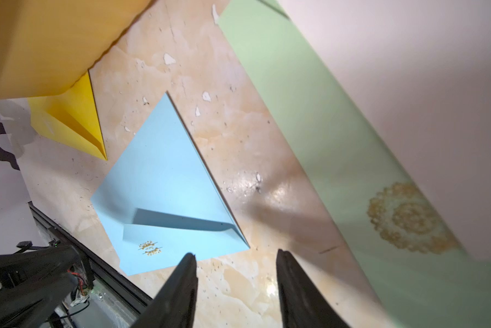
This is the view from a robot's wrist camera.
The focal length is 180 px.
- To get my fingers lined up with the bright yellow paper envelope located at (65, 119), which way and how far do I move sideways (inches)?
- For the bright yellow paper envelope located at (65, 119): 7.7 inches to the left.
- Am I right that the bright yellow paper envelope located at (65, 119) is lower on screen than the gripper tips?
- No.
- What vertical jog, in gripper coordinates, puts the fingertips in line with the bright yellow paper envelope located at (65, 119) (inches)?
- The gripper's vertical error to the bright yellow paper envelope located at (65, 119), expressed in its own frame, is 1.2 inches up.
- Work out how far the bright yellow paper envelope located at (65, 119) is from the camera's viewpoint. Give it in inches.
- 8.2 inches or so.
